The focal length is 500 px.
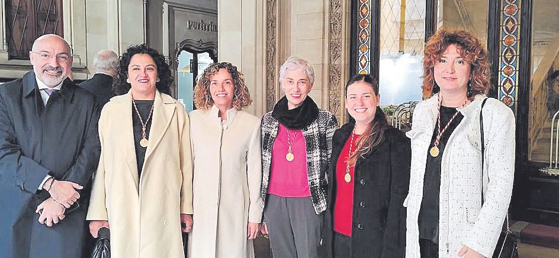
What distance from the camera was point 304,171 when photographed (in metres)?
3.11

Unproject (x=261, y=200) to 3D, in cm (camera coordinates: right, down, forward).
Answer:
(-12, 46, 323)

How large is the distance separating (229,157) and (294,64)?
0.71 m

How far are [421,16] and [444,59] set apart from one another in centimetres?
374

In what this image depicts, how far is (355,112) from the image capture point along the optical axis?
8.99ft

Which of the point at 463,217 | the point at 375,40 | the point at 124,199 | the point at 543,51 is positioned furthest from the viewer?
the point at 375,40

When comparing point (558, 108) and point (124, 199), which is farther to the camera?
point (558, 108)

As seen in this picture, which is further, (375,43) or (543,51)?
(375,43)

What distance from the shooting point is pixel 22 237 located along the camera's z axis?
10.0 ft

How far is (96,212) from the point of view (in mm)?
3129

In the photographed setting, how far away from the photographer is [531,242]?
16.3 feet

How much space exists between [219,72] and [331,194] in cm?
107

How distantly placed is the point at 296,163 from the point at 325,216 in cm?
43

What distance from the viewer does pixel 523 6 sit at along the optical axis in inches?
206

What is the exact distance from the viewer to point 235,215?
324 cm

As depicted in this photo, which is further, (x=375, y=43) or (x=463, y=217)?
(x=375, y=43)

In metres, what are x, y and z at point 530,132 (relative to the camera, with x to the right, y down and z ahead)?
(2.66, 0.04, 5.33)

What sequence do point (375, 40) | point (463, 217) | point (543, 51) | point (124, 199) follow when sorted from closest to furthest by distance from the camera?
point (463, 217) → point (124, 199) → point (543, 51) → point (375, 40)

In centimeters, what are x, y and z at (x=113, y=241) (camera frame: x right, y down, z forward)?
(-101, 68, 306)

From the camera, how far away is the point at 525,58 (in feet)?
17.2

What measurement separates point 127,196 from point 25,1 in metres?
6.38

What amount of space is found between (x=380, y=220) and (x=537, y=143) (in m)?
3.52

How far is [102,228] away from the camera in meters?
3.14
